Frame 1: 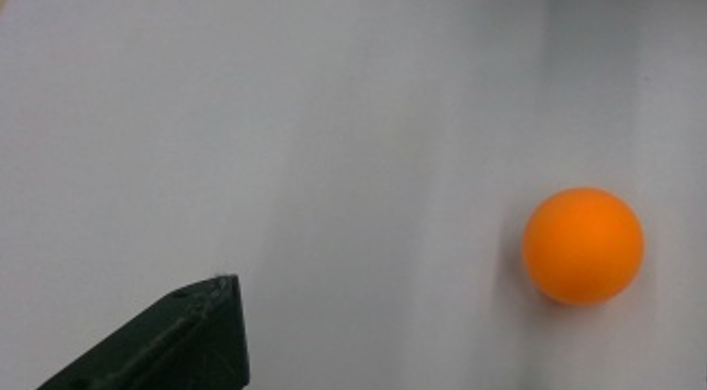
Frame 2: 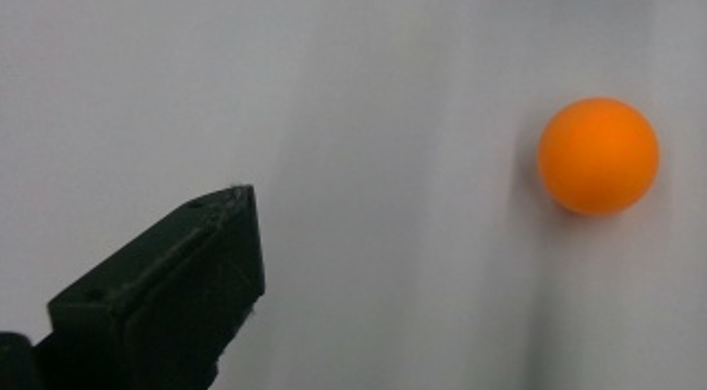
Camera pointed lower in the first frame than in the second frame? no
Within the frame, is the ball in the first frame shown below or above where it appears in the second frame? below
